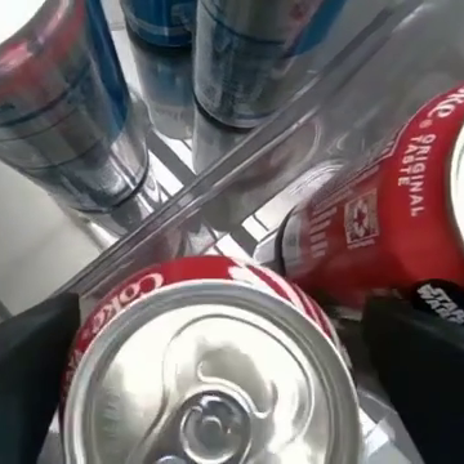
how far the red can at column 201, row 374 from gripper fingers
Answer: About 0.035m.
